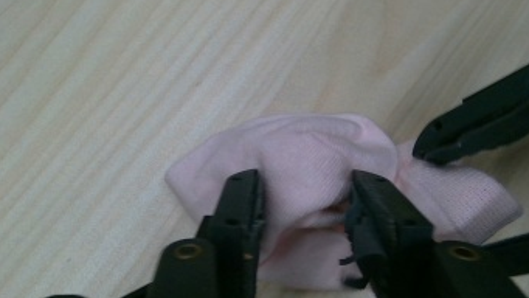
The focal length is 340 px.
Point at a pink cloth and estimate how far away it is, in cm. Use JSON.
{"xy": [304, 149], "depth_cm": 8.9}
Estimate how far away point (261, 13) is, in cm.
14.6
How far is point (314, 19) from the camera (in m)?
0.146
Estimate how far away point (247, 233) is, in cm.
7.0
